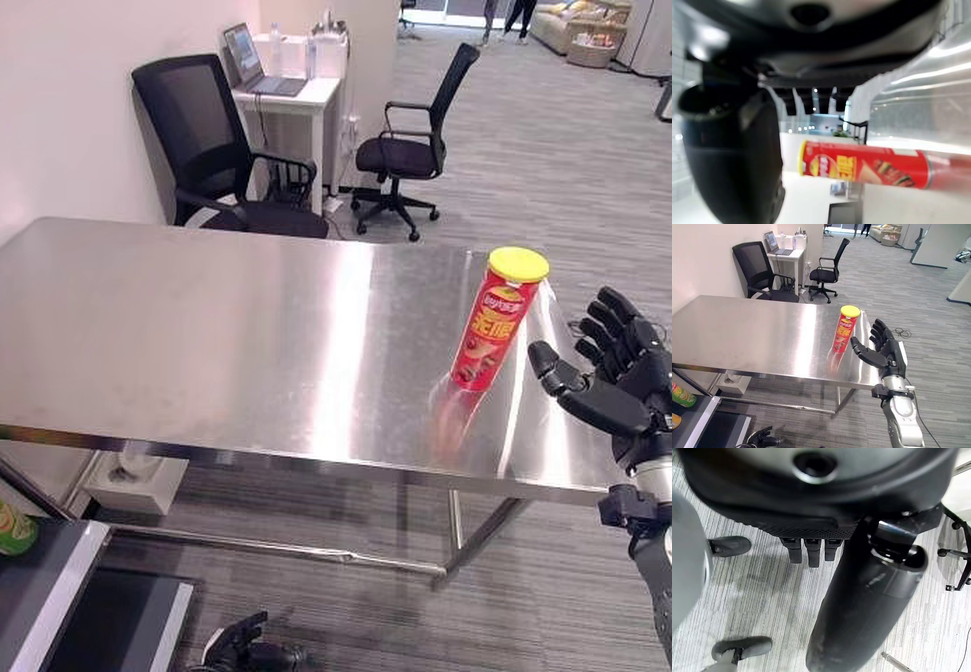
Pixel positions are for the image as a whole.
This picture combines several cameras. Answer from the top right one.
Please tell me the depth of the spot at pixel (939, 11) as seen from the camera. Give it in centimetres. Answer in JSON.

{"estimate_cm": 4.3}

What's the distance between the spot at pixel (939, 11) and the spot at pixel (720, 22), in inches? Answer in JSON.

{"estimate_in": 2.8}

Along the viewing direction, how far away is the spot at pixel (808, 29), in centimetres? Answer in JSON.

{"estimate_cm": 4.7}

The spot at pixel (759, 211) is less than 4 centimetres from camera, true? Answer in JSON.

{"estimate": false}

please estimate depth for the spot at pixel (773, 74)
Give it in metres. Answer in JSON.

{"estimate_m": 0.067}

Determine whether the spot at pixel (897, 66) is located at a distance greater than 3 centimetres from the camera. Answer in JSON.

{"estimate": true}

